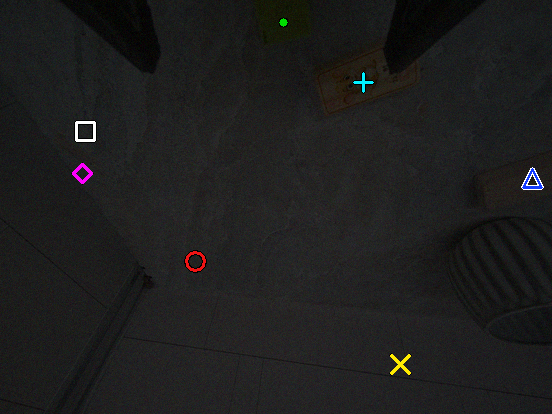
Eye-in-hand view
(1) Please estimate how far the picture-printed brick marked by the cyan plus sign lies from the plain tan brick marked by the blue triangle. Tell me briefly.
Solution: About 15.2 cm apart.
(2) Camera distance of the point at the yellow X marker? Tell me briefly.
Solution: Looks like 35.9 cm.
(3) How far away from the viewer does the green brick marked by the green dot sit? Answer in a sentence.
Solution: The camera is 12.8 cm from the green brick marked by the green dot.
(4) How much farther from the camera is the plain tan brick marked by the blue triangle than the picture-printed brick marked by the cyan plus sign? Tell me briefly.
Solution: By about 3.1 cm.
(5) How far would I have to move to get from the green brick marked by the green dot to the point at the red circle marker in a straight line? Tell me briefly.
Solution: Roughly 30.5 cm.
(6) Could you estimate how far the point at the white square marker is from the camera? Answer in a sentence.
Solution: It's about 21.6 cm away.
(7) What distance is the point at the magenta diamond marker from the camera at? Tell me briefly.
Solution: Depth: 25.4 cm.
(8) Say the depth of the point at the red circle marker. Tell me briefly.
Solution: Maybe 34.8 cm.
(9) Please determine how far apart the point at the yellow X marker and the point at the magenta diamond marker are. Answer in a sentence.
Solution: The distance is about 48.2 cm.
